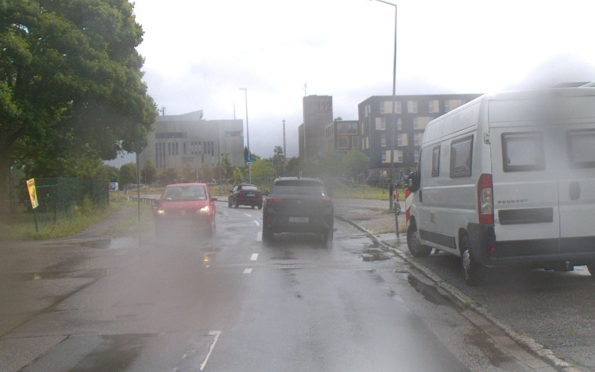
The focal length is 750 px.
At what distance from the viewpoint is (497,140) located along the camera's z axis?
9437mm

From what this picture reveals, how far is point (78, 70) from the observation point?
1266 inches

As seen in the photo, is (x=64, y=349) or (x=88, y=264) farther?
(x=88, y=264)

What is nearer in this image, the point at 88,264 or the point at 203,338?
the point at 203,338

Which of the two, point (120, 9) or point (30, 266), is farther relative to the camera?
point (120, 9)

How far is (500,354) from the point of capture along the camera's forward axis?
935 centimetres

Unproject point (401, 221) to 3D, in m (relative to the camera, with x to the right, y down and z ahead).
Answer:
(2.79, 0.91, 20.01)

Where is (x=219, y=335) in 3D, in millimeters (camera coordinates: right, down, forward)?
(-752, 1380, 7307)

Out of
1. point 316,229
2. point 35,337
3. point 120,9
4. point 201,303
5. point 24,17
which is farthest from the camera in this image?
point 120,9

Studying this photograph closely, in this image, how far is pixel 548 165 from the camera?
9.35 metres

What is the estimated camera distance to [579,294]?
887cm

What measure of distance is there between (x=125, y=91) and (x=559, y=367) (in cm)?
2988

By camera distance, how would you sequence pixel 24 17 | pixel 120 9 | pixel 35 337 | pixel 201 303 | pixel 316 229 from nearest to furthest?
pixel 35 337 → pixel 201 303 → pixel 316 229 → pixel 24 17 → pixel 120 9

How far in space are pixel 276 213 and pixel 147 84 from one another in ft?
80.8

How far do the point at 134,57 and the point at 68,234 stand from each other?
20537 mm

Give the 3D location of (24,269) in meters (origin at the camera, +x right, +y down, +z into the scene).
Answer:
(-5.13, 1.50, 14.22)

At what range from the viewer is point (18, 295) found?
35.2 feet

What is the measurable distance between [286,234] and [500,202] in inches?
348

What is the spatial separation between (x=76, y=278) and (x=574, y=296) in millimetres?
7782

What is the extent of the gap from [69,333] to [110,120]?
28.5 metres

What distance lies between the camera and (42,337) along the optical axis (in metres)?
7.52

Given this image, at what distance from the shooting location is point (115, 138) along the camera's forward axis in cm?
3370

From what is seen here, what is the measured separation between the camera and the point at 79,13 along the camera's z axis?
109 feet
